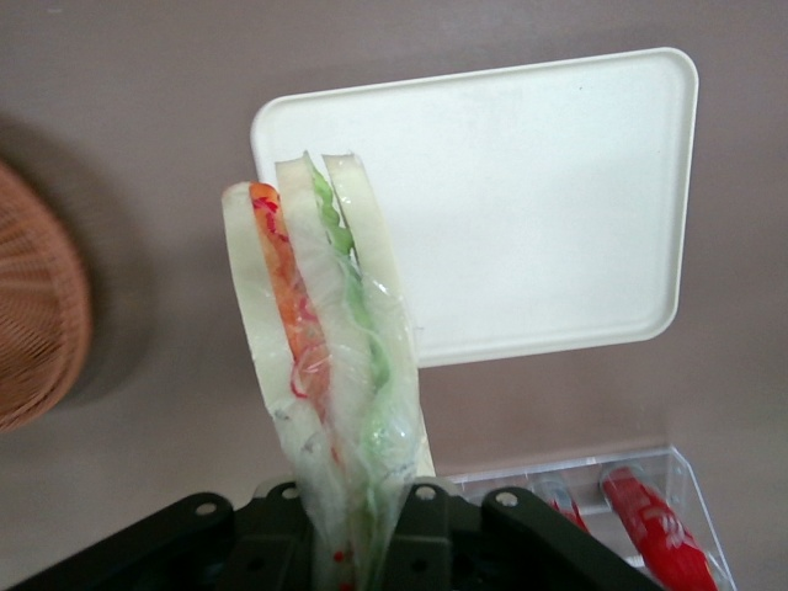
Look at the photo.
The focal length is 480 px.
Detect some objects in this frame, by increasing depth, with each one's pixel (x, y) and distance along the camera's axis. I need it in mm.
1. white rectangular tray: [538, 208]; 438 mm
2. brown wicker basket: [46, 323]; 447 mm
3. clear plastic container: [666, 469]; 542 mm

